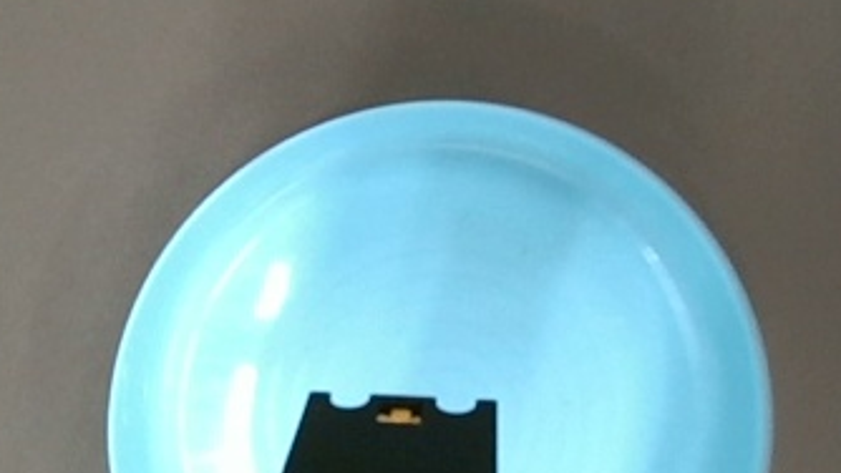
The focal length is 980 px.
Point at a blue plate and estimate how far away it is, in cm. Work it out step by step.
Position in the image: (454, 250)
Opposite edges: (119, 349), (766, 401)
Size in the image = sqrt((766 - 119)**2 + (401 - 349)**2) = 649 px
Actual size ~ 18.2 cm
Distance from the camera = focal length * actual size / size in the image = 980 * 18.2 / 649 = 27.5 cm
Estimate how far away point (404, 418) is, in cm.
14.6
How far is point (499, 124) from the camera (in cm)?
27.6
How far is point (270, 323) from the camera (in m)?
0.28
